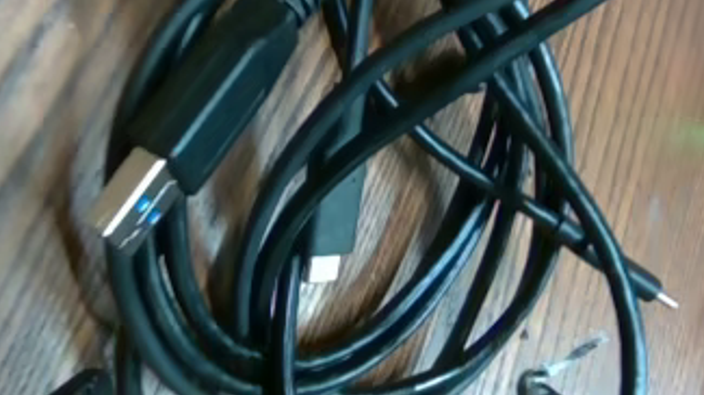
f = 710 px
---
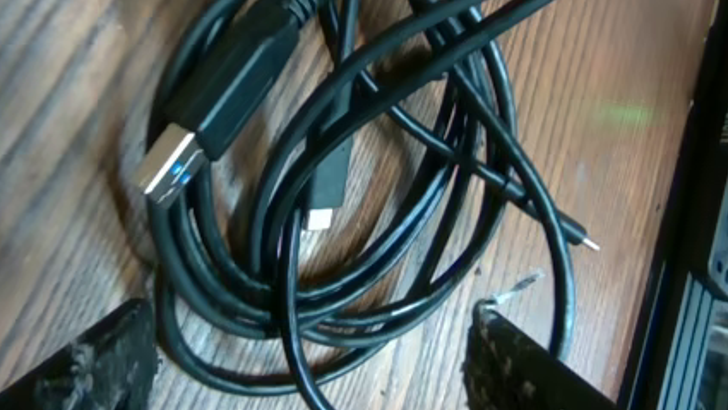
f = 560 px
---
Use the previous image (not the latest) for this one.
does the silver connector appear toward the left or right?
Left.

